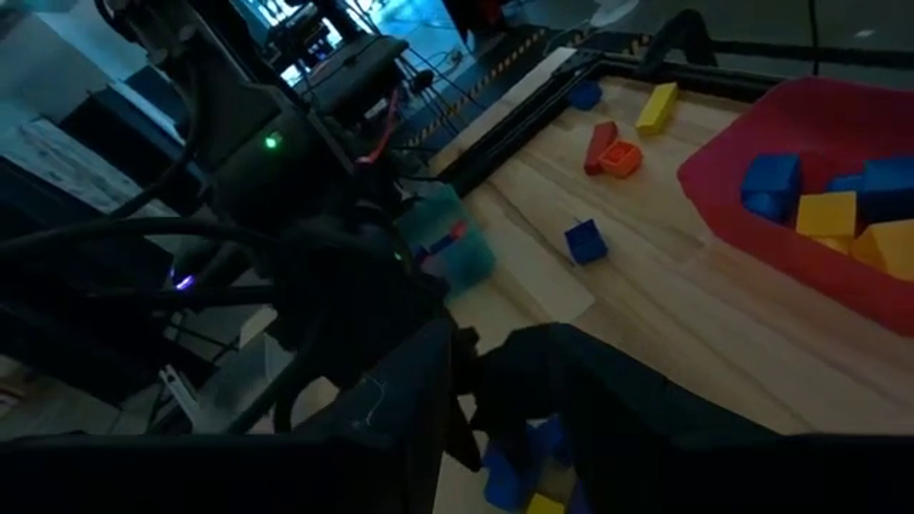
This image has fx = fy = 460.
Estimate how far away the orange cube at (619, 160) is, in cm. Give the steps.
Real span ≈ 4.1 cm
Edges: (608, 172), (634, 146)
Span in the image = √((634 − 608)² + (172 − 146)²) = 37 px
Distance = focal length × real span ÷ span in the image = 460 × 4.1 ÷ 37 = 51.0 cm
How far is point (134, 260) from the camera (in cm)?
362.2
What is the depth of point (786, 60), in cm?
165.8
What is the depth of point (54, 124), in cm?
374.2
